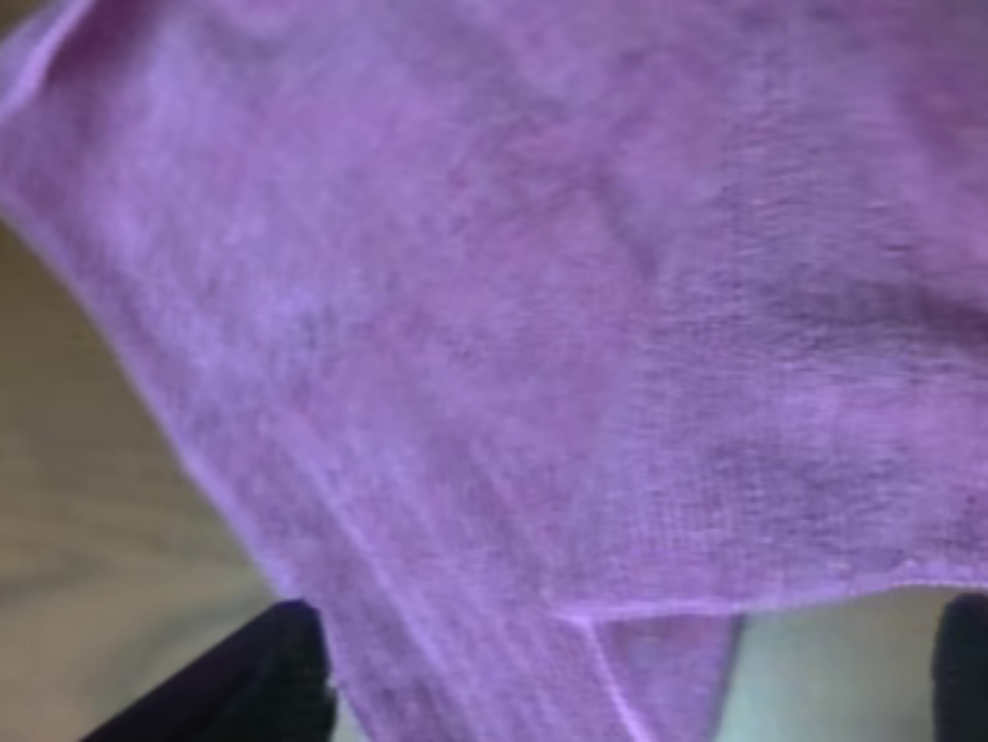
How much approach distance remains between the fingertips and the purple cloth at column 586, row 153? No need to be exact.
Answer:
about 16 cm
